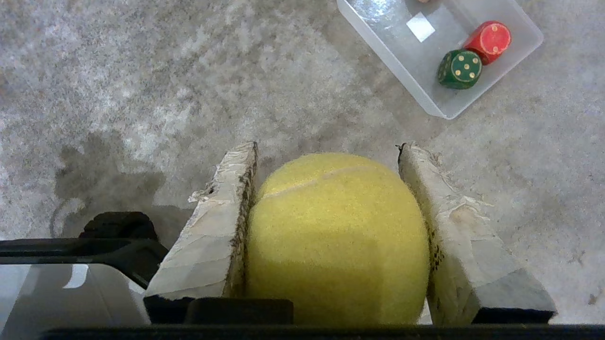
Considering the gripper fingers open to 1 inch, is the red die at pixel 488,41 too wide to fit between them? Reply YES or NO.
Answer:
YES
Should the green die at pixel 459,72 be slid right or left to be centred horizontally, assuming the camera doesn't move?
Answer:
Left
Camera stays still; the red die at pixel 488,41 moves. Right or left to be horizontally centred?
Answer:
Left
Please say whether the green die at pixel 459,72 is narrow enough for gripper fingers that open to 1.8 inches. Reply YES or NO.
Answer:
NO
